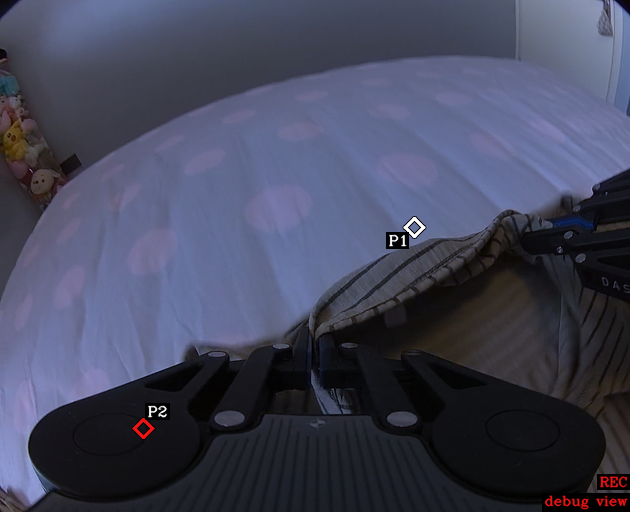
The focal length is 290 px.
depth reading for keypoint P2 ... 5 centimeters
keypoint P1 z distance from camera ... 24 centimeters
